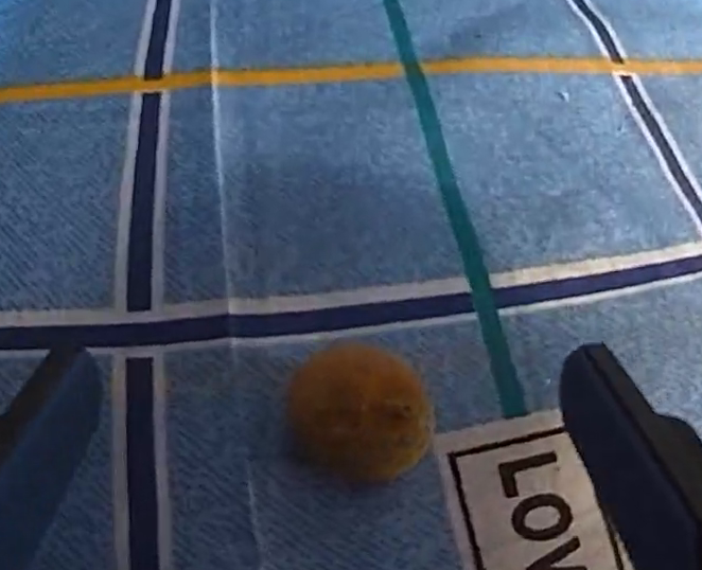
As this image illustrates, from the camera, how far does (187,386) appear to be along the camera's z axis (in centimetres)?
13.0

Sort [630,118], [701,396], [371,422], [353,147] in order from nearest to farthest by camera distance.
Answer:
[371,422] → [701,396] → [353,147] → [630,118]

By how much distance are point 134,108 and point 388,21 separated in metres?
0.09

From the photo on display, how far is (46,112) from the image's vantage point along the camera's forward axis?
0.16 m

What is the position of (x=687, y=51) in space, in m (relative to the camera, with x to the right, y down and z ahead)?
(0.131, -0.085, 0.214)

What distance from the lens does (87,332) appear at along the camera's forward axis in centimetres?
13.2

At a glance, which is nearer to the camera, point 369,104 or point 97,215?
point 97,215

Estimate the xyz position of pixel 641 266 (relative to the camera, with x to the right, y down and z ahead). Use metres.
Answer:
(0.076, -0.003, 0.160)

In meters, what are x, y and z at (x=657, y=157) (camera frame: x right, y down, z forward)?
(0.096, -0.037, 0.182)

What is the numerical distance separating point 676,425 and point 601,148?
0.387 feet

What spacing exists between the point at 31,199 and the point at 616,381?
137mm

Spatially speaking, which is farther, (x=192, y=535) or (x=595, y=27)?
(x=595, y=27)

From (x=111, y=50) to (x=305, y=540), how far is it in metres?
0.15

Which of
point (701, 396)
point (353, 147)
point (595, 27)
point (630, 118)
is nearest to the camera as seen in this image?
point (701, 396)

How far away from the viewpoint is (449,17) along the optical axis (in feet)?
0.67

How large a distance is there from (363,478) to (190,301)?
54 millimetres

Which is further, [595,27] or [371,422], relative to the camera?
[595,27]

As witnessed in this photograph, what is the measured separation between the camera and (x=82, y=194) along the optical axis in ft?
0.49

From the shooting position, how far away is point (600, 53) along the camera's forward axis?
0.671 feet

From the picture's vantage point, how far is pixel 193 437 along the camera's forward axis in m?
0.12

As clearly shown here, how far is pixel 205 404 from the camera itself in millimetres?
128

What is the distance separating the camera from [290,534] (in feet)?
0.38
